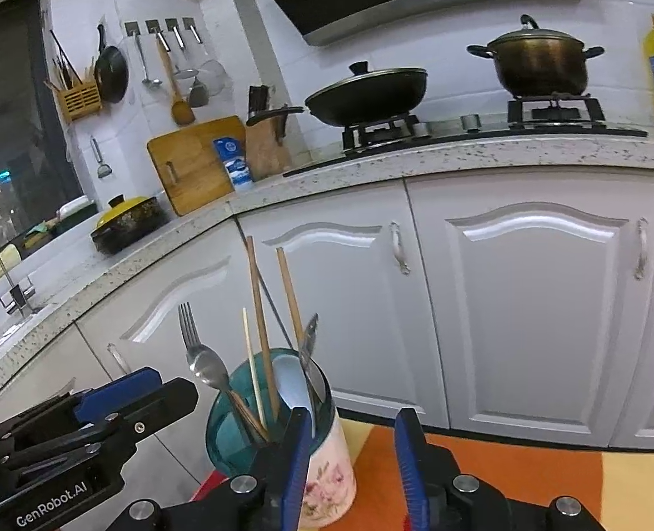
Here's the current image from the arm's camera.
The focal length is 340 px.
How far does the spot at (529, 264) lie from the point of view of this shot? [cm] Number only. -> 51.8
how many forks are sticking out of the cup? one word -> One
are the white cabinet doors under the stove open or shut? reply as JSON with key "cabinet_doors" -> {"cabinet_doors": "shut"}
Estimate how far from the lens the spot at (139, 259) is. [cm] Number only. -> 61.3
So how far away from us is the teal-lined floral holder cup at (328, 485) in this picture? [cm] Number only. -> 23.8
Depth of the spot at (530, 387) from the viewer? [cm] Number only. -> 61.4
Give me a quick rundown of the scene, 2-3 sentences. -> It's a kitchen with a curved run of white cabinets under a speckled countertop, with cookware on a gas stove and utensils hanging on the tiled wall. In the foreground, a floral cup with a teal inside holds cutlery and sticks above an orange and yellow surface. Black gripper fingers with blue pads show at the bottom of the frame.
